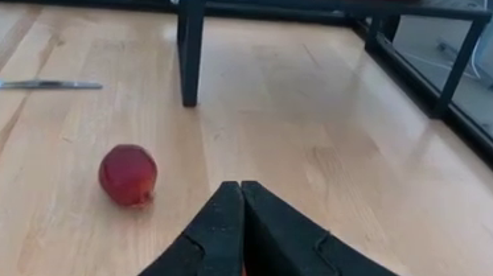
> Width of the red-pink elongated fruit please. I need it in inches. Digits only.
1.7
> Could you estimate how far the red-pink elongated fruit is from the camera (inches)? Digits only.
13.0
